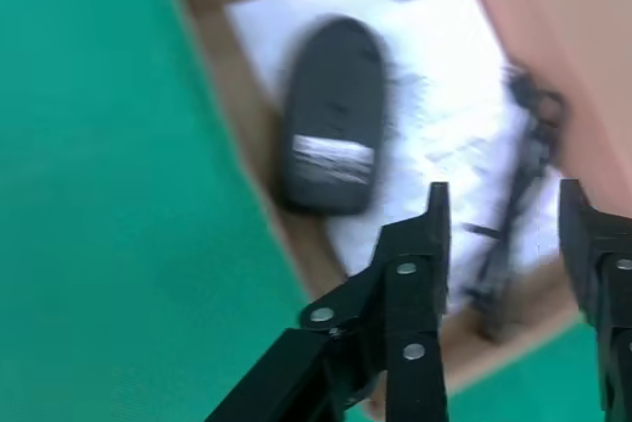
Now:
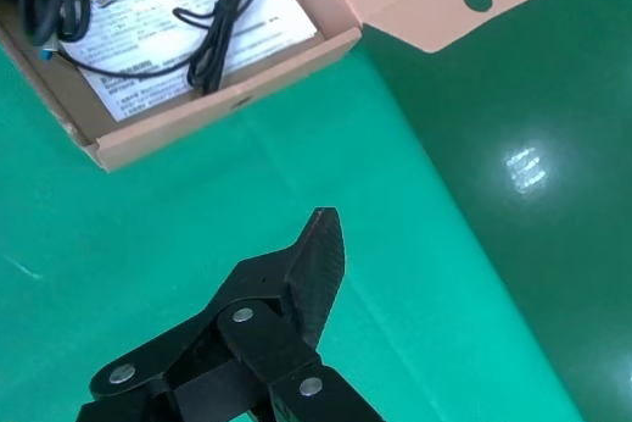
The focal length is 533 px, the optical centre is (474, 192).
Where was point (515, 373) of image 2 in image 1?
out of view
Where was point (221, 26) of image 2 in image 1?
[498, 236]
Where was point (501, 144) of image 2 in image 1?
out of view
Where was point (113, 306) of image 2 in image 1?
out of view
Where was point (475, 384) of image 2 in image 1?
out of view
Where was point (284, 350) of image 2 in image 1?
on the gripper
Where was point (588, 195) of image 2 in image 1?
out of view
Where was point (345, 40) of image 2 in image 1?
out of view
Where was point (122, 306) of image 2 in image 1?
out of view
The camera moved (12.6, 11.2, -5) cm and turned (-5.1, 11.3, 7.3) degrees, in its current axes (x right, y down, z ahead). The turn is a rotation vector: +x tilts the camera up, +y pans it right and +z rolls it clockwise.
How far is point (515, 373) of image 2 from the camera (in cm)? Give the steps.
Same point in image 1: out of view, so can't triangulate
Estimated depth ≈ 43.6 cm
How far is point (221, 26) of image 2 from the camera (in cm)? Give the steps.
Same point in image 1: (498, 236)
Lens distortion: small
Corrected for the turn = (498, 236) rotated by (5.1, -11.3, -7.3) degrees = (395, 192)
Shift in x = 395 - 221 = 174 px
Pixels from centre = 395 - 474 = -79 px
Depth = (focal length * move right - pixels from centre * move ahead) / shift = (533 * 12.6 - (-79) * (-5)) / 174 = (6715.8 - 395) / 174 = 6320.8 / 174 = 36.3 cm
